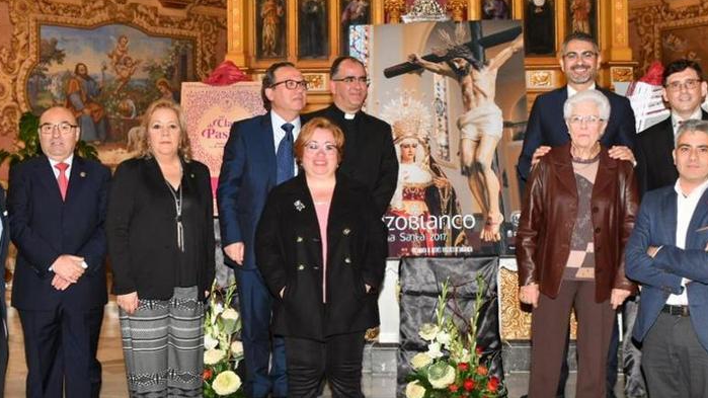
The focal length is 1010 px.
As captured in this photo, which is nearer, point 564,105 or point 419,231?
point 564,105

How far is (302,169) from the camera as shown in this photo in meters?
4.31

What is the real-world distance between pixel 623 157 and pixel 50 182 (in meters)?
2.39

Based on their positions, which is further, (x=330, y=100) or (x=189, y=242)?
(x=330, y=100)

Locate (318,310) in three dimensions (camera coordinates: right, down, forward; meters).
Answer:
(-0.14, 0.45, 4.06)

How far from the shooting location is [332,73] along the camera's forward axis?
16.1 ft

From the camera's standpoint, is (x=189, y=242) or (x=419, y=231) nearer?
(x=189, y=242)

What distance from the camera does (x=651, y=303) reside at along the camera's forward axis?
386 centimetres

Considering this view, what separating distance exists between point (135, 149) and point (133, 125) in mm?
7832

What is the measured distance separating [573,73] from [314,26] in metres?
6.47

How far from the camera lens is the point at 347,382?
413 cm

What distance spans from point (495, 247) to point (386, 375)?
97 centimetres

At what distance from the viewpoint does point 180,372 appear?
420cm

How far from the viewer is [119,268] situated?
161 inches

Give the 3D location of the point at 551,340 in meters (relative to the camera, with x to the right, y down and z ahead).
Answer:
(0.82, 0.59, 4.19)

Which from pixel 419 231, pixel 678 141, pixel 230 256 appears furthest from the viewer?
pixel 419 231

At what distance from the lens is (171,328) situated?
13.8 ft

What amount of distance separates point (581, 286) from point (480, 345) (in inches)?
41.7

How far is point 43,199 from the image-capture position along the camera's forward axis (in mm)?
4251

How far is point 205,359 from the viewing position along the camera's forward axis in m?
4.95

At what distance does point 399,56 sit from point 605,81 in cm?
513

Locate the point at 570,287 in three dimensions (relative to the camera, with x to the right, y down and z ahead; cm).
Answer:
(89, 36, 414)

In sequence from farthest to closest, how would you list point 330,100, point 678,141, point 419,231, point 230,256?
point 330,100 > point 419,231 > point 230,256 > point 678,141
